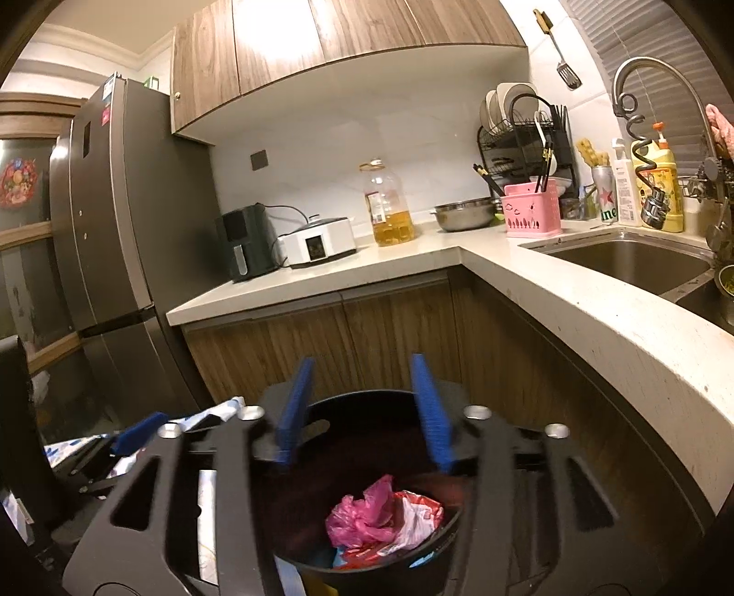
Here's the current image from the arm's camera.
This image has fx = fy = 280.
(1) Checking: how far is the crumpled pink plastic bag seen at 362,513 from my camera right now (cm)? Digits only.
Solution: 30
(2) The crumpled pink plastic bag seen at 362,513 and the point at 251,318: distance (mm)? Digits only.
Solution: 651
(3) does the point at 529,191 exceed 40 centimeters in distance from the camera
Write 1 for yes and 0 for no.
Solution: 1
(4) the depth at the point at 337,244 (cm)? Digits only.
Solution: 99
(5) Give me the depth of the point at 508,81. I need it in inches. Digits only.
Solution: 36
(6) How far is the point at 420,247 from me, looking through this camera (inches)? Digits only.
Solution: 32
